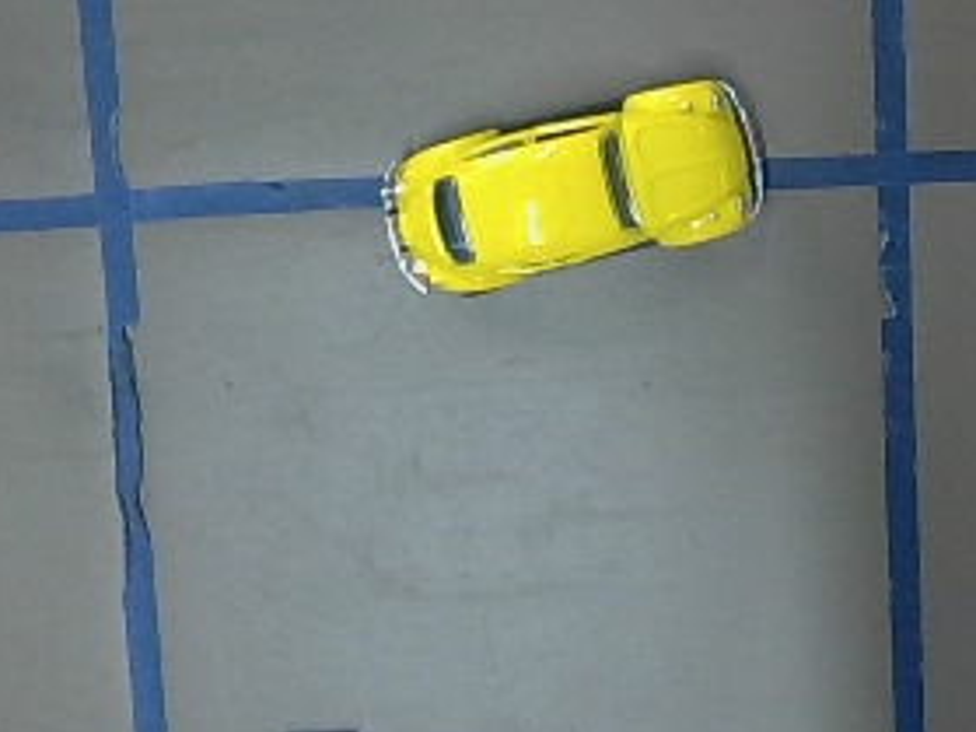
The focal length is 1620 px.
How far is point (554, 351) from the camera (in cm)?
50.5
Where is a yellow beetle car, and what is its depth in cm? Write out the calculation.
Location: (488, 211)
Edge pixels: (388, 231), (757, 147)
Size in pixels = sqrt((757 - 388)^2 + (231 - 147)^2) = 378 px
Actual size: about 11.4 cm
Distance = focal length * actual size / size in pixels = 1620 * 11.4 / 378 = 48.9 cm
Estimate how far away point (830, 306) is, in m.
0.50
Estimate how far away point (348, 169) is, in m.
0.50
